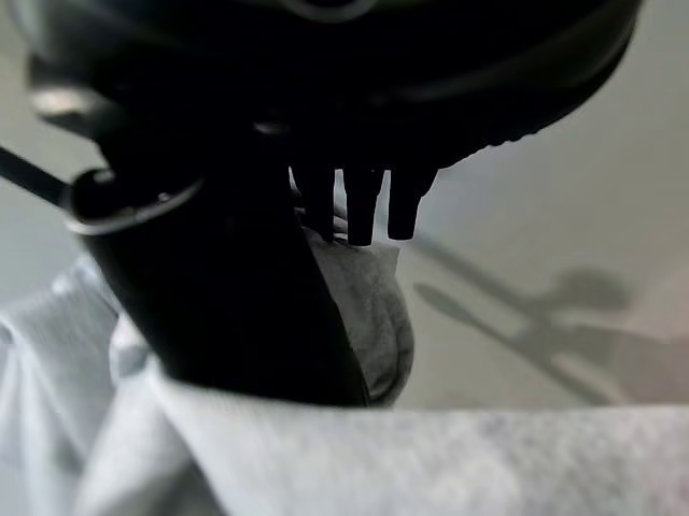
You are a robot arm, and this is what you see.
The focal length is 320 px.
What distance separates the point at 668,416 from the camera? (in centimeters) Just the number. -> 8.9
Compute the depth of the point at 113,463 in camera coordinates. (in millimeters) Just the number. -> 93
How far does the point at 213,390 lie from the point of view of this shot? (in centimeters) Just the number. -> 8.2
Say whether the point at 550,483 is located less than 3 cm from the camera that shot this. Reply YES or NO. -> NO
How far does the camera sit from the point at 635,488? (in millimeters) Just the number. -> 80
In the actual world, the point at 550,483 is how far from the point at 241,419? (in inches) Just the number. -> 3.0
